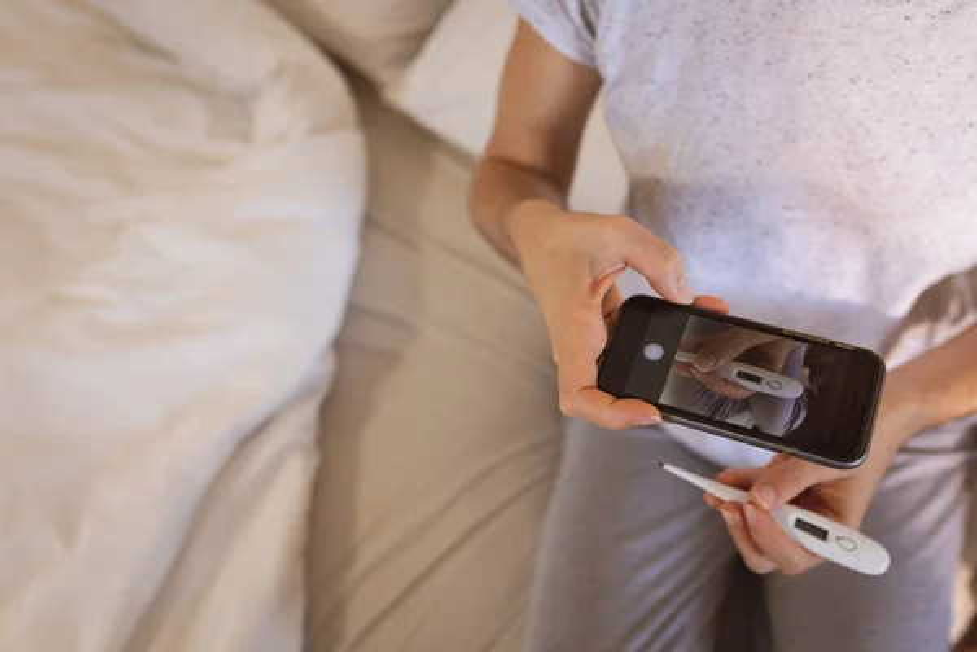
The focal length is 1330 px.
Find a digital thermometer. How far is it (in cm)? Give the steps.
Position in the image: (806, 528)
Edges: (658, 462), (888, 566)
Span in pixels = sqrt((888 - 658)^2 + (566 - 462)^2) = 252 px
Actual span: about 12.6 cm
Depth = focal length * actual span / span in pixels = 1330 * 12.6 / 252 = 66.5 cm
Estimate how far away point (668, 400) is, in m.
0.624
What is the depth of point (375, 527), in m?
0.845
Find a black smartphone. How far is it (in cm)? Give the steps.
Position in the image: (744, 378)
Edges: (608, 343), (875, 414)
Span in pixels = sqrt((875 - 608)^2 + (414 - 343)^2) = 276 px
Actual span: about 13.2 cm
Depth = focal length * actual span / span in pixels = 1330 * 13.2 / 276 = 63.6 cm
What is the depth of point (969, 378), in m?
0.708
